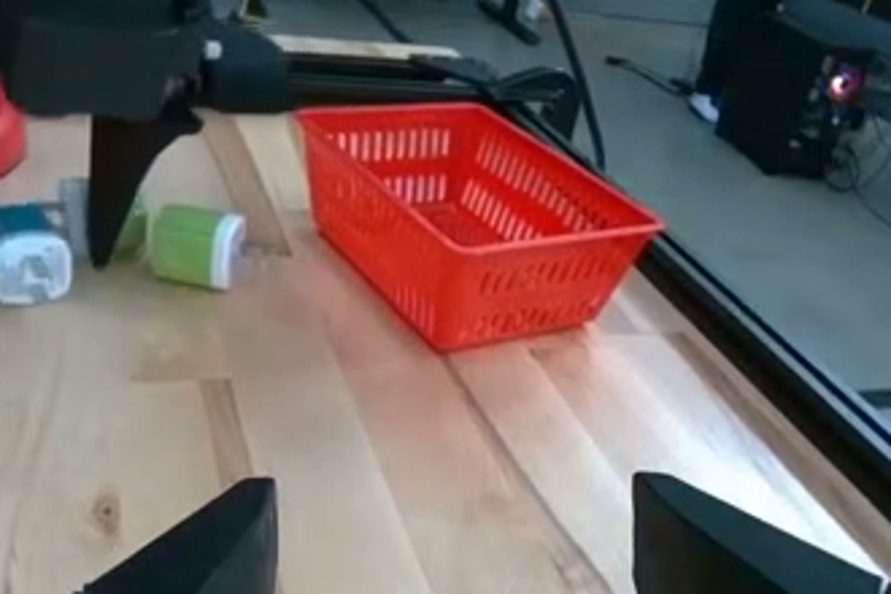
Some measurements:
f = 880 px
The basket seen at (541, 255) is approximately 0.17 meters in width.
